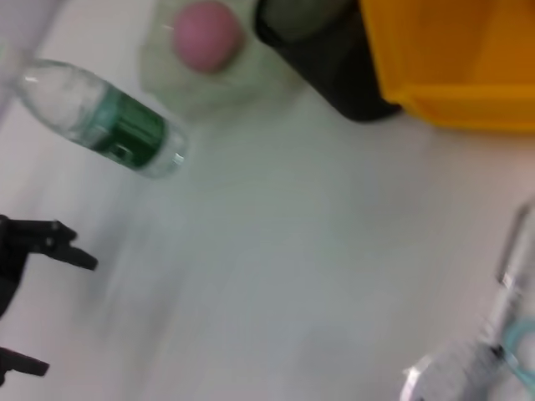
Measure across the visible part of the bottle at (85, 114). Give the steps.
Physical size ≈ 5.7 cm
Opposite edges: (72, 141), (103, 79)
Size in the image = √((103 - 72)² + (141 - 79)²) = 69 px
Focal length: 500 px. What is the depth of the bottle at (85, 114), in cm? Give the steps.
Depth = focal length · physical size / size in the image = 500 · 5.7 / 69 = 41.3 cm
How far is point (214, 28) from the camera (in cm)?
44.3
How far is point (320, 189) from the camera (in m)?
0.37
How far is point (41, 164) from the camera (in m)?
0.67
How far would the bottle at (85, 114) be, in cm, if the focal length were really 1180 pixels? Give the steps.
Depth = focal length · physical size / size in the image = 1180 · 5.7 / 69 = 97.5 cm
